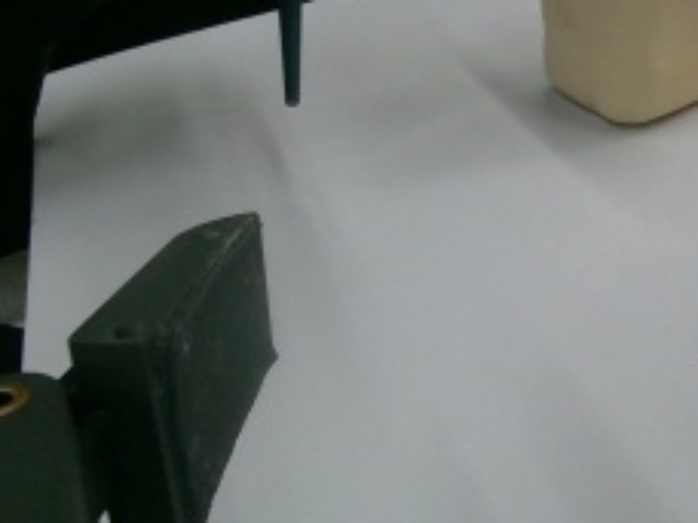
<question>does point (485,472) sit closer to the lens than point (163,191) does
Yes or no?</question>
<answer>Yes</answer>
<question>does point (75,313) sit closer to the lens than point (307,38) does
Yes or no?</question>
<answer>Yes</answer>
<question>does point (396,203) sit closer to the lens than point (445,319) does
Yes or no?</question>
<answer>No</answer>
<question>Distance of point (641,56) from the lens in mm?</question>
<answer>297 mm</answer>
<question>If you stretched a string from point (396,203) straight to point (485,472), how long would it be in mm?</question>
<answer>154 mm</answer>
